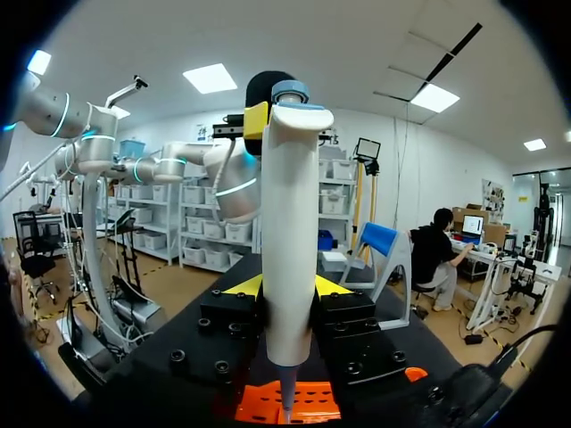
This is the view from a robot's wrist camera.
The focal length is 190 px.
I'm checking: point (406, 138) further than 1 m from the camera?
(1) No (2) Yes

2

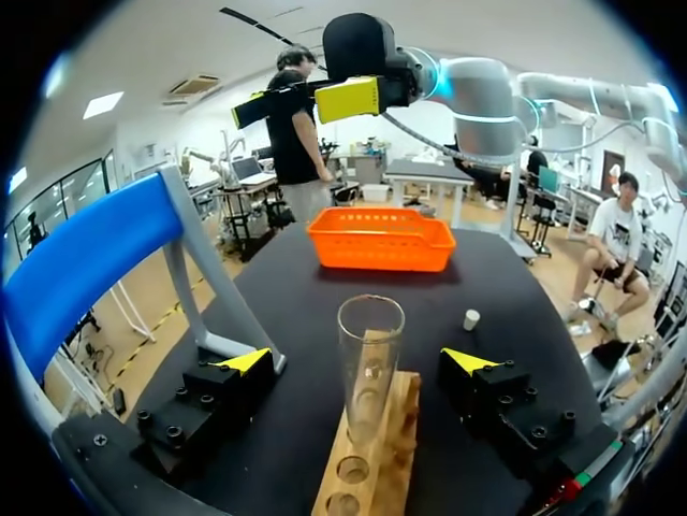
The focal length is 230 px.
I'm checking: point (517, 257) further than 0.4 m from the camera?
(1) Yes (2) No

1

